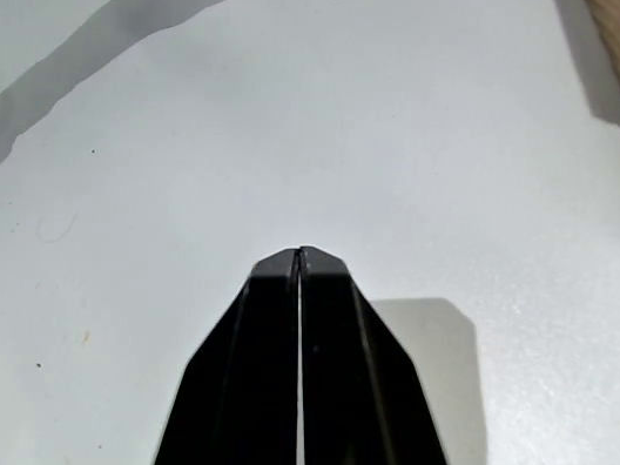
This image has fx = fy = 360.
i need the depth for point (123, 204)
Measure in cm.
18.7 centimeters from the camera.
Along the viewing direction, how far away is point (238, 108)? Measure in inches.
Around 7.3 inches.
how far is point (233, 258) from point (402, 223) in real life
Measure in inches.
roughly 2.8 inches
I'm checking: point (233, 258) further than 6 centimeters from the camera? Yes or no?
yes
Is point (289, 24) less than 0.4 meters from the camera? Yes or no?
yes
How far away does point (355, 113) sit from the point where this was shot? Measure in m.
I'd say 0.160 meters.
